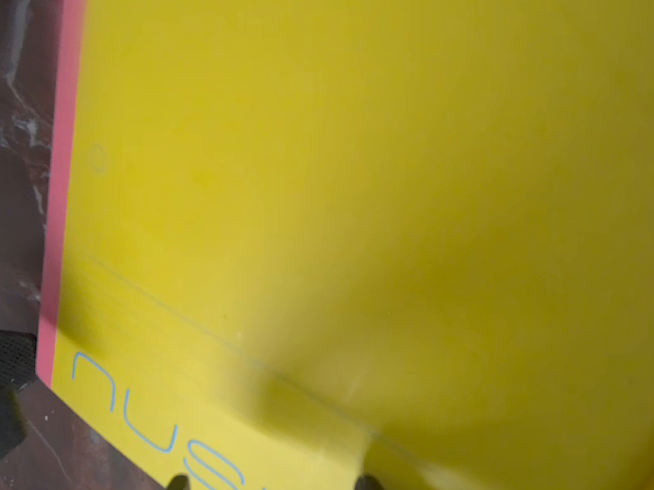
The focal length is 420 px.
Question: Checking: how far is point (572, 424) from my camera right now, in centimetres? Digits only.
Answer: 8

Question: How far away from the viewer does point (512, 362) sit, in centimetres? Digits only.
Answer: 8

Question: What's the camera depth reading for point (397, 402), in centimetres? Digits only.
Answer: 9

